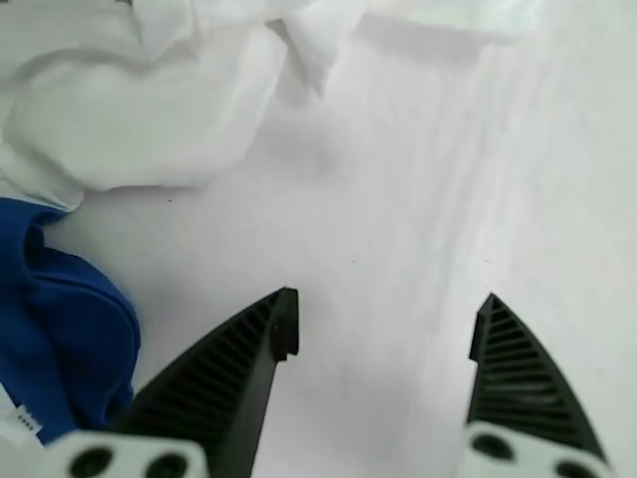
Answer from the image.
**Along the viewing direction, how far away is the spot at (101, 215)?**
18.8 cm.

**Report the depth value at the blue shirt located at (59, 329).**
19.9 cm.

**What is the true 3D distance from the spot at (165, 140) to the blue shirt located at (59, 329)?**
10.6 cm.

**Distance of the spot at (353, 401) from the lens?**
20.2 cm.

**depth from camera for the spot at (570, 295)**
17.8 cm.

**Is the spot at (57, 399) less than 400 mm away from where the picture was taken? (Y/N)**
Y.

